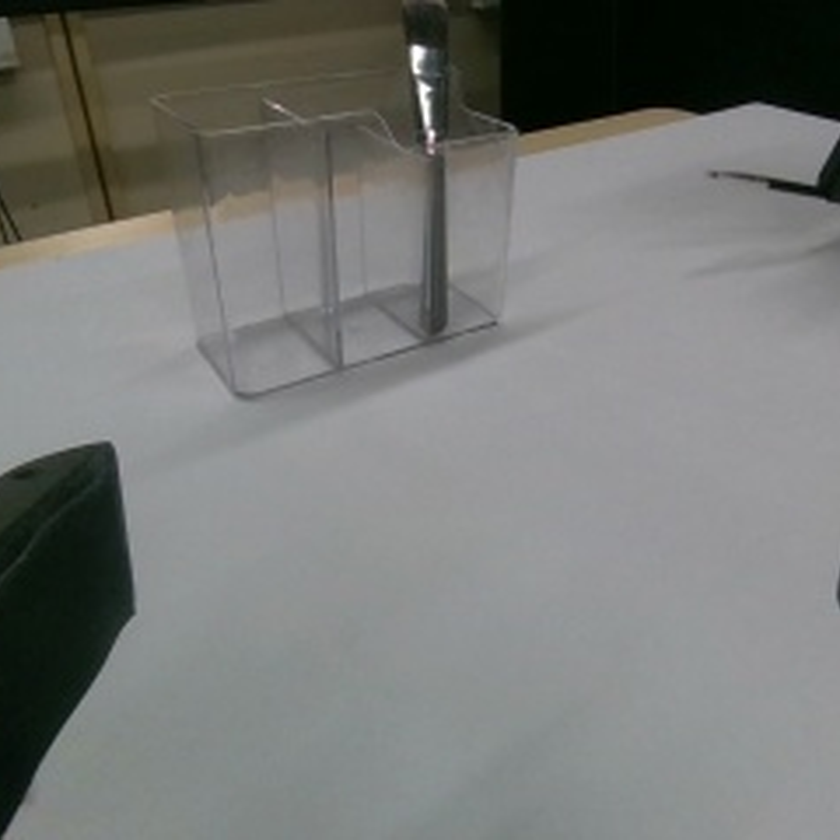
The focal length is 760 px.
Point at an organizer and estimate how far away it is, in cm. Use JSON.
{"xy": [299, 166], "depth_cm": 25.4}
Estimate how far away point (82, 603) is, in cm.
8.1
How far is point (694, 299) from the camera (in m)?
0.364
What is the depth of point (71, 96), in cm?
132.6
